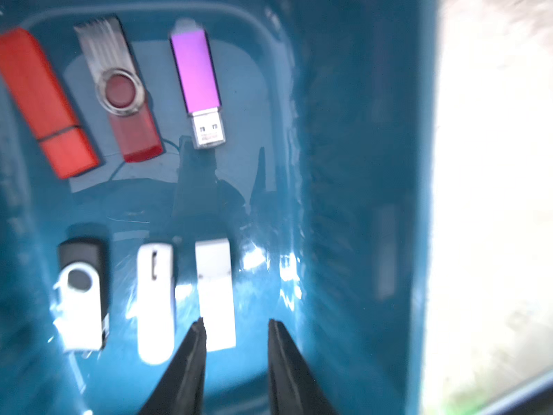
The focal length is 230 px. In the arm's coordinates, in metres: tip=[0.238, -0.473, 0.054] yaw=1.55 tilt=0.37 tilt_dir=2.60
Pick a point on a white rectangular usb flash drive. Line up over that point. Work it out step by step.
White rectangular usb flash drive: at (216, 287)
Where the gripper would land: (232, 296)
Error right in the image ≈ -0.008 m
Error up in the image ≈ 0.005 m
Image right, in the arm's axes = (cos(yaw), sin(yaw)) = (cos(1.55), sin(1.55)) = (0.021, 1.000)
Image up, in the arm's axes = (-sin(yaw), cos(yaw)) = (-1.000, 0.021)
Move = error right * image right + error up * image up = -0.008 * (0.021, 1.000) + 0.005 * (-1.000, 0.021) = (-0.005, -0.008) m
Target = tip + move = (0.238, -0.473) + (-0.005, -0.008) = (0.233, -0.481) m
Length of the move = sqrt((-0.005)^2 + (-0.008)^2) = 0.009 m
Lined up already (within 0.02 m)? 0.009 < 0.02, so yes
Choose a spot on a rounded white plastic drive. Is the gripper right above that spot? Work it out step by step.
Rounded white plastic drive: at (155, 301)
Where the gripper would land: (232, 296)
Error right in the image ≈ -0.037 m
Error up in the image ≈ 0.002 m
Image right, in the arm's axes = (cos(yaw), sin(yaw)) = (cos(1.55), sin(1.55)) = (0.021, 1.000)
Image up, in the arm's axes = (-sin(yaw), cos(yaw)) = (-1.000, 0.021)
Move = error right * image right + error up * image up = -0.037 * (0.021, 1.000) + 0.002 * (-1.000, 0.021) = (-0.003, -0.037) m
Target = tip + move = (0.238, -0.473) + (-0.003, -0.037) = (0.235, -0.510) m
Length of the move = sqrt((-0.003)^2 + (-0.037)^2) = 0.037 m
Lined up (within 0.02 m)? 0.037 >= 0.02, so no
